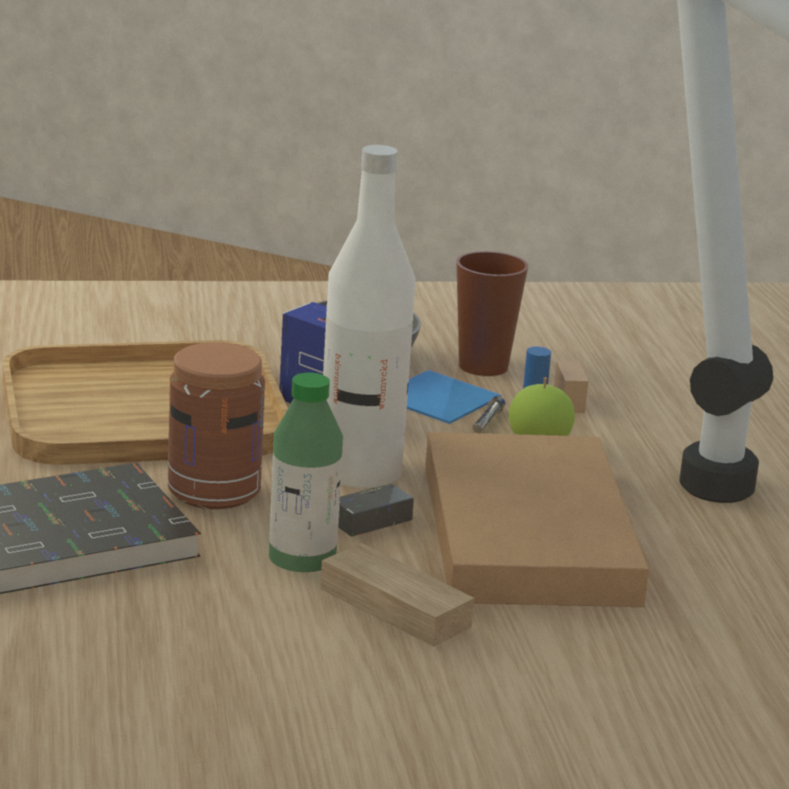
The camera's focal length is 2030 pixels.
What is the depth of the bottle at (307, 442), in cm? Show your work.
True size ~ 16.5 cm
Edge pixels: (301, 571), (311, 373)
Apparent size = sqrt((311 - 301)**2 + (571 - 373)**2) = 198 px
Distance from the camera = focal length * true size / apparent size = 2030 * 16.5 / 198 = 169.2 cm
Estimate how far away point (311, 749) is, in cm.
142.5
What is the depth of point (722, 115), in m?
1.736
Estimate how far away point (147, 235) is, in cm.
510.4
